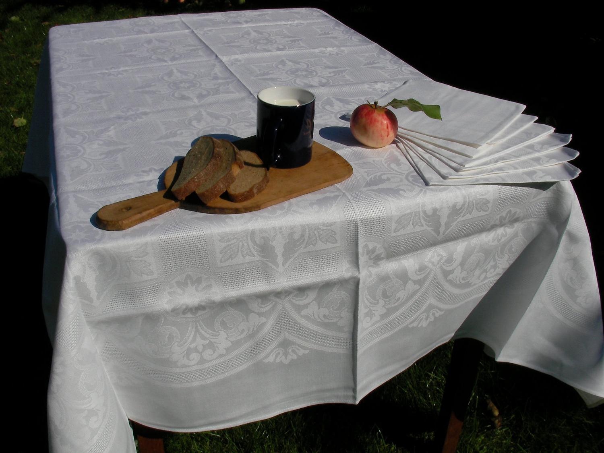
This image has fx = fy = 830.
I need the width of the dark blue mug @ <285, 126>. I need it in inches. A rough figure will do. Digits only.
3
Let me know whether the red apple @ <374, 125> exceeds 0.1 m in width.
Nope.
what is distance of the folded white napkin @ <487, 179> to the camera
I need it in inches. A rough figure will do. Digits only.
44
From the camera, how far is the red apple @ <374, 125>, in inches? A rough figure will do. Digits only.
46
